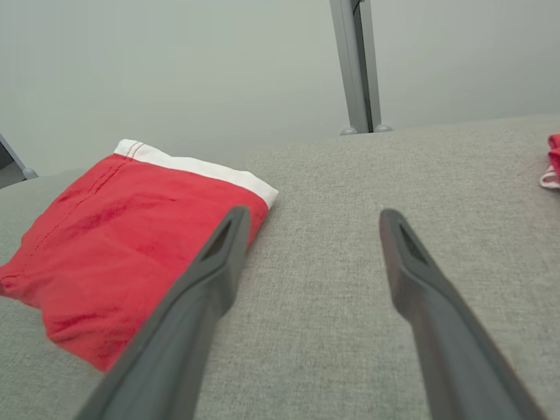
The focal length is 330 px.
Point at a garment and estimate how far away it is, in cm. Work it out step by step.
Location: (113, 241)
Edge pixels: (43, 318), (215, 164)
Size in pixels = √((215 − 43)² + (318 − 164)²) = 231 px
Physical size ≈ 14.4 cm
Distance = focal length × physical size ÷ size in pixels = 330 × 14.4 ÷ 231 = 20.6 cm
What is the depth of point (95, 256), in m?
0.192
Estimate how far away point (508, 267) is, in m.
0.182
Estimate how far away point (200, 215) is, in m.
0.220
